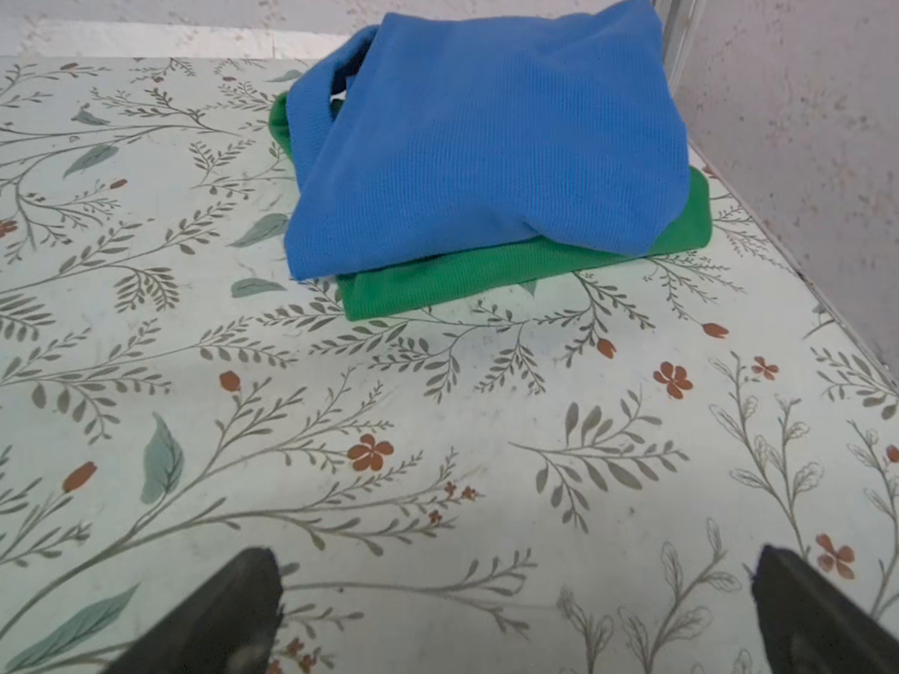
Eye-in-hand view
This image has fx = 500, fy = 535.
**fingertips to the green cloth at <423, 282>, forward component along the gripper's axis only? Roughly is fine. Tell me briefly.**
14cm ahead.

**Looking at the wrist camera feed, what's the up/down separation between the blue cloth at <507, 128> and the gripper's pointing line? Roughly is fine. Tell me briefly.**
5cm up in the tool frame.

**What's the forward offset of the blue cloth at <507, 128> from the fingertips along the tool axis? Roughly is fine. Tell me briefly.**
15cm more.

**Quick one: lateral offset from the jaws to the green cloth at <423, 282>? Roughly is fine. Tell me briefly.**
Looks like 4cm to the left.

